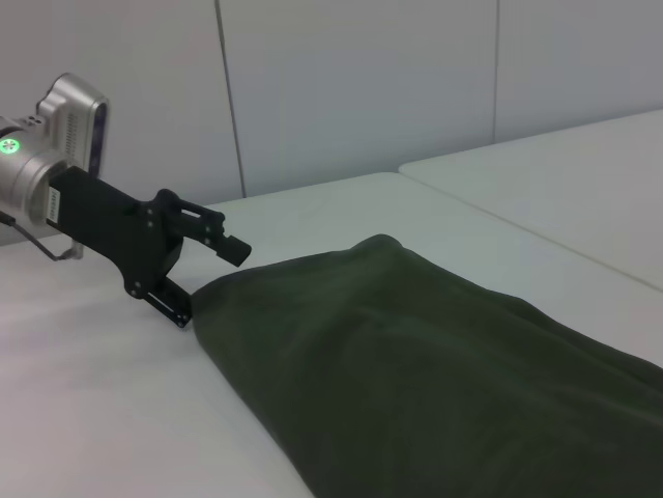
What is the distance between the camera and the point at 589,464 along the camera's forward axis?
0.332 m

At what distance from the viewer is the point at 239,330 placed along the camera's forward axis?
1.491 ft

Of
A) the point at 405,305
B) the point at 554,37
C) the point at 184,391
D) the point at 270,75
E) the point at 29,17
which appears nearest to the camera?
the point at 184,391

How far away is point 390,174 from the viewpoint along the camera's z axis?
33.41 inches

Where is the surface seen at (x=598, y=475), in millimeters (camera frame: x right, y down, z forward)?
(133, 115, 324)

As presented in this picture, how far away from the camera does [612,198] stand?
0.693m

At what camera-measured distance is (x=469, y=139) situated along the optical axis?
3.095ft

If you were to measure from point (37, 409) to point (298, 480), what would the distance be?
0.190m

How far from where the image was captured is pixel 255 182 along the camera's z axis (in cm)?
82.6

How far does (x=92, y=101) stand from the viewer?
501mm

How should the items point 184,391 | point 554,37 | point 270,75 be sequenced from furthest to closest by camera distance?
point 554,37 → point 270,75 → point 184,391

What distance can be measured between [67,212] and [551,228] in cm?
44.2

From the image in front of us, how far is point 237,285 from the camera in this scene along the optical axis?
0.535 metres

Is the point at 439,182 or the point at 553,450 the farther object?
the point at 439,182

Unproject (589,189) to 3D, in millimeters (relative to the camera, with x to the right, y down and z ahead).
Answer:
(291, -70, 729)

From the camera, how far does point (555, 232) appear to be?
2.024 ft

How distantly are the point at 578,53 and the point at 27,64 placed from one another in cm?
75.7

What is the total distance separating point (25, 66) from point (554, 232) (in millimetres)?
575

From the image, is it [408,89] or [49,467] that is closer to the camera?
[49,467]

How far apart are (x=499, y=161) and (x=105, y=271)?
0.536 meters

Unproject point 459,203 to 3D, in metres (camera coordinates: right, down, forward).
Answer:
(0.139, -0.053, 0.716)

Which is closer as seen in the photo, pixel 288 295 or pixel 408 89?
pixel 288 295

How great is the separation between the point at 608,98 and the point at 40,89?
2.720 ft
